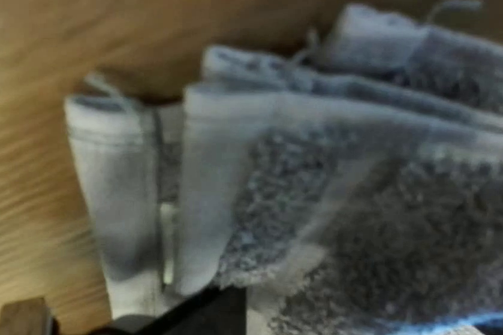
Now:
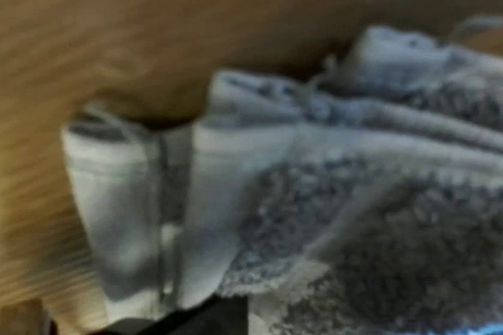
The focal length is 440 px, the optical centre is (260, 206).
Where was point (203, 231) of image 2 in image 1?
moved
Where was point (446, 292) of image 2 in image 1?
moved
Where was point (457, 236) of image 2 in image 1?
moved
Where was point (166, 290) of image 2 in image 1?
moved
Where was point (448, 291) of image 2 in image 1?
moved
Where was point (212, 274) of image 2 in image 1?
moved
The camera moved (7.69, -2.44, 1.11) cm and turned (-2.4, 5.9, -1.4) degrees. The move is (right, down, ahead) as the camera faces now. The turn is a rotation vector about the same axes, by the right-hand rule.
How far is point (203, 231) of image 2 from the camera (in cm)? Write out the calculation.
Match in image 1: it moved, so can't triangulate
Estimated depth ≈ 10.5 cm
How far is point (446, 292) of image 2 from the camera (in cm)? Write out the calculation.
Match in image 1: it moved, so can't triangulate
Estimated depth ≈ 11.3 cm
